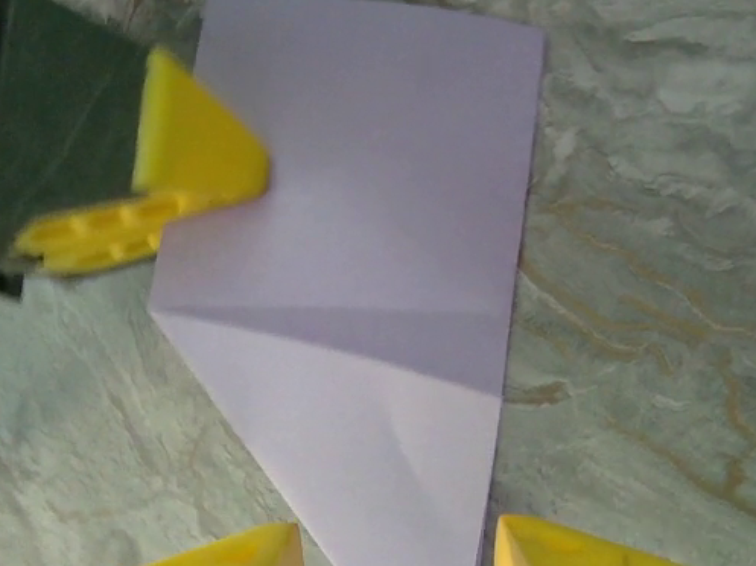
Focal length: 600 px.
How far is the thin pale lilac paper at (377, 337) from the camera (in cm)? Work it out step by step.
Actual size ≈ 9.9 cm
Opposite edges: (153, 309), (506, 354)
Size in pixels = √((506 - 153)² + (354 - 309)²) = 356 px
Distance from the camera = focal length × actual size / size in pixels = 600 × 9.9 / 356 = 16.7 cm
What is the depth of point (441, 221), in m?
0.174
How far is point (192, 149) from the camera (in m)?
0.143
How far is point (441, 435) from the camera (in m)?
0.166
